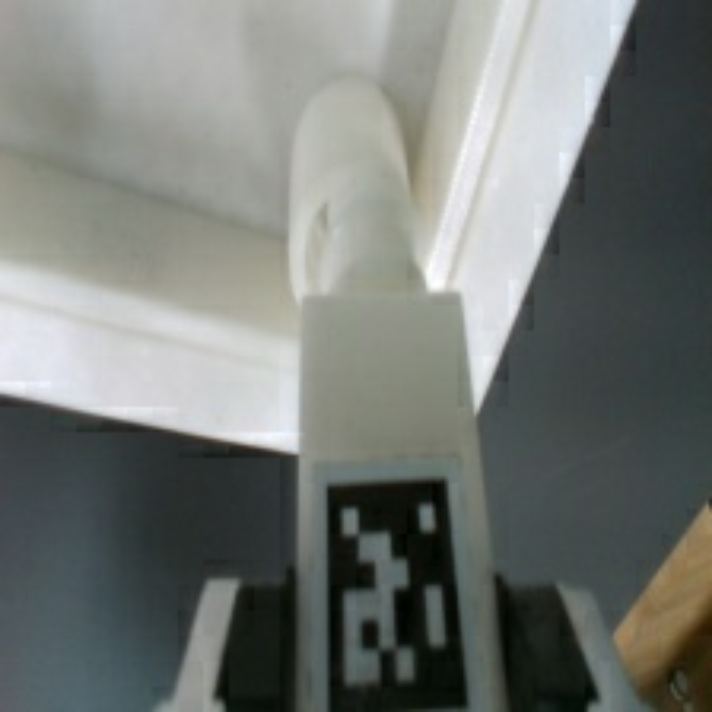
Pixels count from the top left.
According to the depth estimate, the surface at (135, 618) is 23.8 centimeters from the camera.
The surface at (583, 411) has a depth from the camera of 20.5 centimeters.
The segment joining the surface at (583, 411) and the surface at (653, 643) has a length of 215.4 centimeters.
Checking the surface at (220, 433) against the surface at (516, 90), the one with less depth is the surface at (516, 90).
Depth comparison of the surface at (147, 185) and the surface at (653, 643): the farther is the surface at (653, 643).
